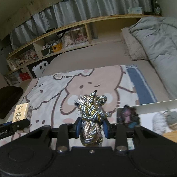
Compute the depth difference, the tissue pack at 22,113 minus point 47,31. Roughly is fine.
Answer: approx. -81 centimeters
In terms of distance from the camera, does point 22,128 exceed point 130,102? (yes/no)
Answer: no
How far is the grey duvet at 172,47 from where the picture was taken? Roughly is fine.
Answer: approx. 42 centimeters
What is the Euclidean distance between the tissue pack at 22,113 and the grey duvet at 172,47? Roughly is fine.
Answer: approx. 76 centimeters
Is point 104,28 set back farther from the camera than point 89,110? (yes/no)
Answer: yes
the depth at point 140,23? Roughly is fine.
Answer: approx. 57 centimeters
